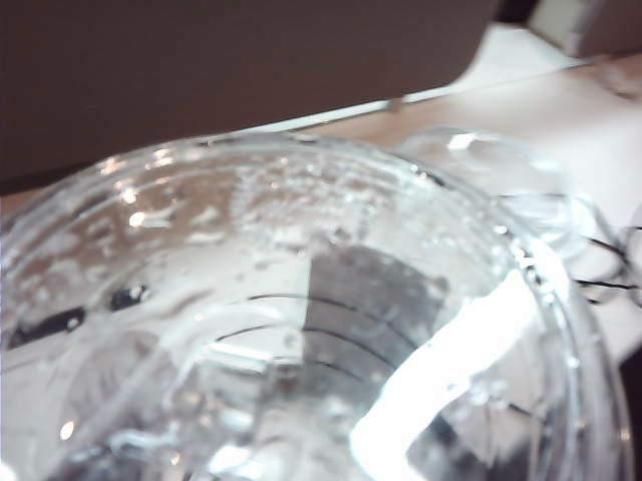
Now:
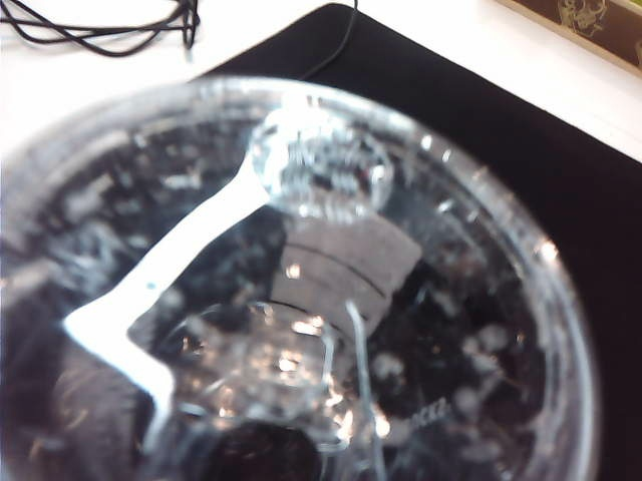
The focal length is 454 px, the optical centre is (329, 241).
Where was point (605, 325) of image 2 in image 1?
out of view
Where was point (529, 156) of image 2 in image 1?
out of view
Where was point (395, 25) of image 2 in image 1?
out of view
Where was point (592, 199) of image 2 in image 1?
out of view
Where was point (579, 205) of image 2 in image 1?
out of view
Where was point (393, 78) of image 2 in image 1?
out of view
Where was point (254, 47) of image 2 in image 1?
out of view
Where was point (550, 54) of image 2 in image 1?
out of view
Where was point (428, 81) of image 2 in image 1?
out of view
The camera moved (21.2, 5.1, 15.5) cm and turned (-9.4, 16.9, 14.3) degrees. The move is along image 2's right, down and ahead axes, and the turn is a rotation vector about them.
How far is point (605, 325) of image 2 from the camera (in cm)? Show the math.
In image 1: out of view, so can't triangulate
Depth ~ 21.3 cm
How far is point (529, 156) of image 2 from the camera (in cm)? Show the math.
In image 1: out of view, so can't triangulate
Depth ~ 28.0 cm
